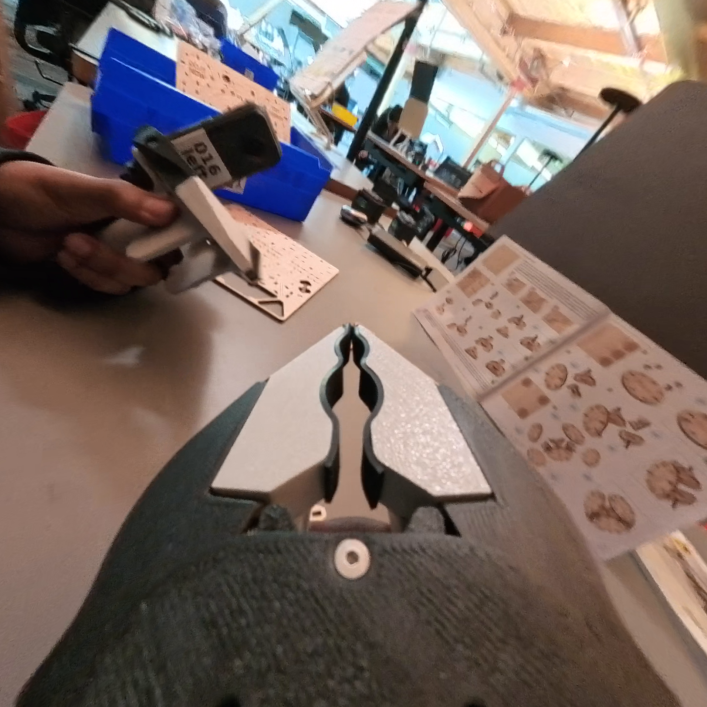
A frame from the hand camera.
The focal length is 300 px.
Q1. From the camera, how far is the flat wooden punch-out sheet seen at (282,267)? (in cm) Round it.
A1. Somewhere near 37 centimetres.

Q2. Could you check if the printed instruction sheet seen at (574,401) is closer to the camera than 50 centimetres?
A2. yes

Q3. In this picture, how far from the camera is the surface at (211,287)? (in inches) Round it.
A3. 11 inches, roughly.

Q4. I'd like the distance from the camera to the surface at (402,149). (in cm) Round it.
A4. The depth is 267 centimetres.

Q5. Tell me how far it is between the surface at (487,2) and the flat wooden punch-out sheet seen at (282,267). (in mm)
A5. My estimate is 7247 millimetres.

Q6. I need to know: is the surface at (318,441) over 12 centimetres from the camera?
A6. no

